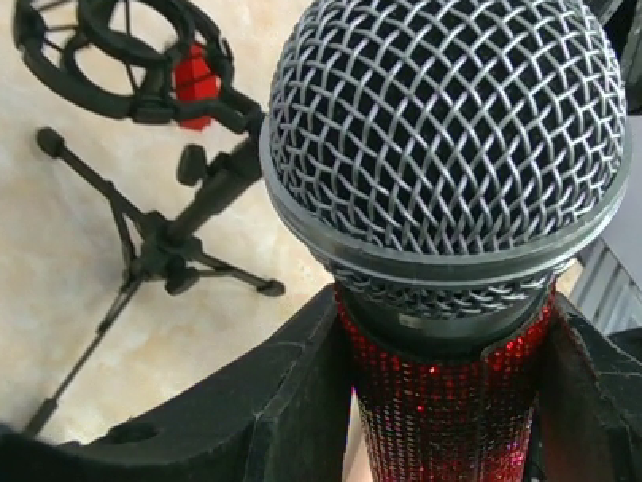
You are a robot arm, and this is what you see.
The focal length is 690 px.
distance camera pixel x=283, y=115
Measure in mm. 94 mm.
How far off is pixel x=431, y=470 from whoever took this picture (mm)? 137 mm.
Pixel x=431, y=470 is how far from pixel x=283, y=115 (mm)? 81 mm.
